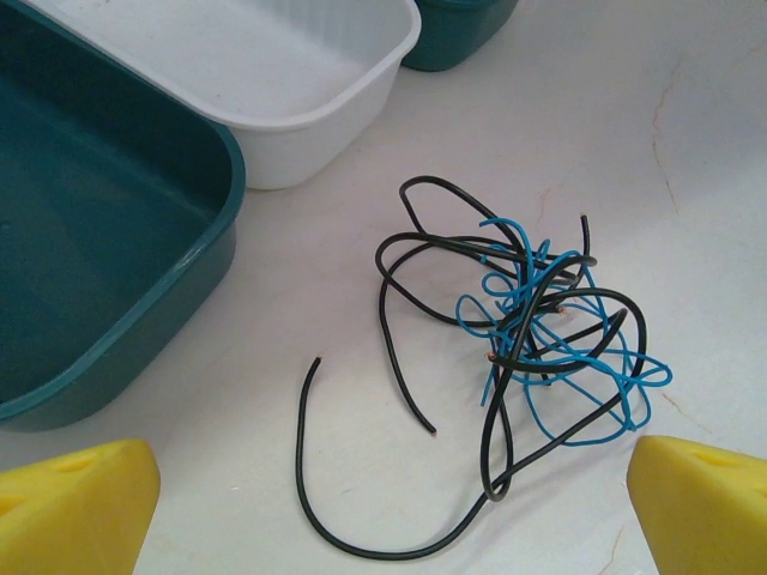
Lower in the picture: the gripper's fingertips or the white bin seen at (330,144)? the gripper's fingertips
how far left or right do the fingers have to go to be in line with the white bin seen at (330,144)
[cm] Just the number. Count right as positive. -3.3
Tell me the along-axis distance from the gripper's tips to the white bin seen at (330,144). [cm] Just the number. 20.3
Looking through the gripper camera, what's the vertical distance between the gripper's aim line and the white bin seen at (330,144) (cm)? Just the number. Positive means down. -3.0
